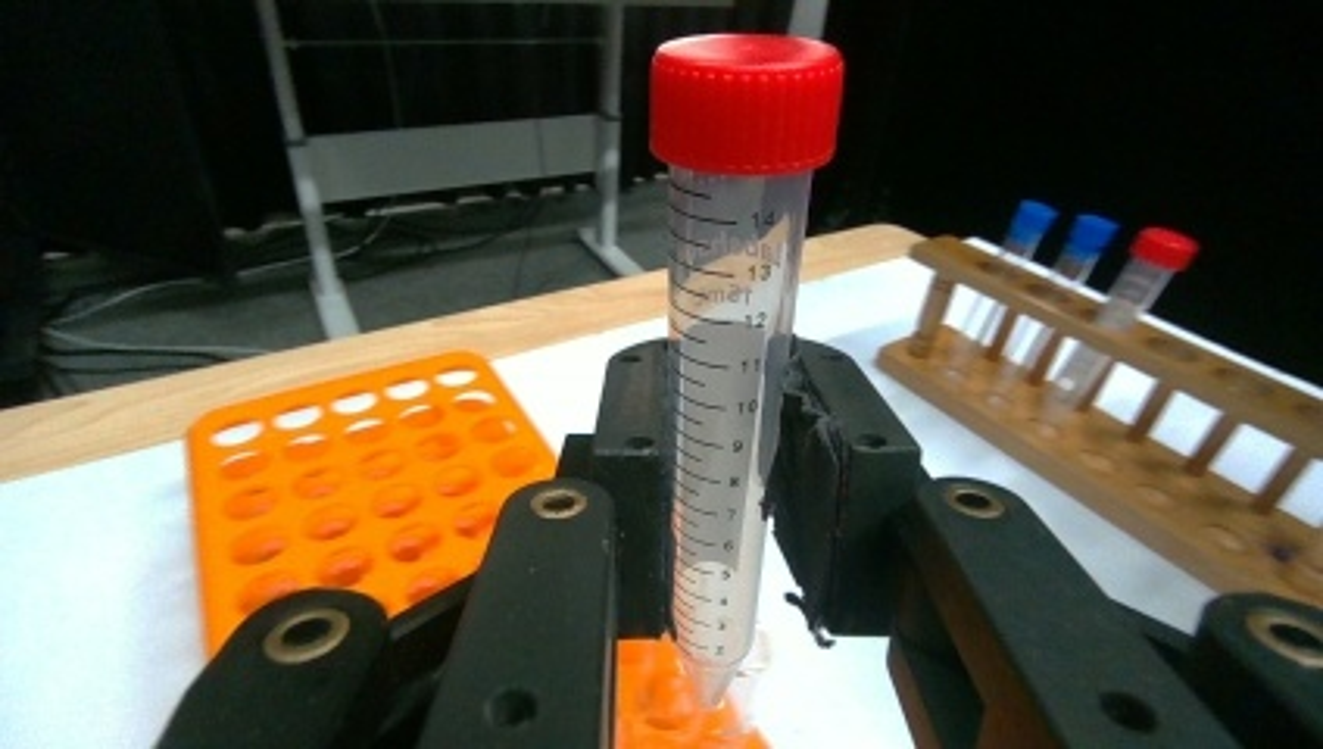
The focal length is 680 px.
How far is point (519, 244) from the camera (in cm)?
199.7
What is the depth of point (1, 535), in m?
0.278
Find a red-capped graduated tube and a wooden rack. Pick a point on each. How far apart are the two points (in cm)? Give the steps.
Red-capped graduated tube: pixel (747, 85), depth ≈ 5.9 cm
Wooden rack: pixel (1215, 525), depth ≈ 31.7 cm
Difference in the image plane ≈ 27.1 cm
Depth difference = 31.7 - 5.9 = 25.8 cm
Total distance = √(difference in the image plane² + depth difference²) = √(27.1² + 25.8²) = 37.4 cm
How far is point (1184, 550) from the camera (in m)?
0.309
